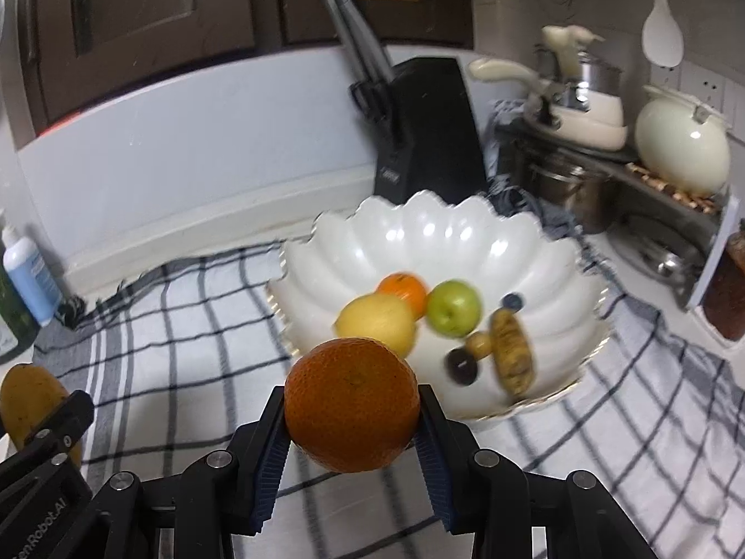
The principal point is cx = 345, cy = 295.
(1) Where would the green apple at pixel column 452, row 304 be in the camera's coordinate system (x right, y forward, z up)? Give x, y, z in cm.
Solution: (8.1, 26.6, 0.0)
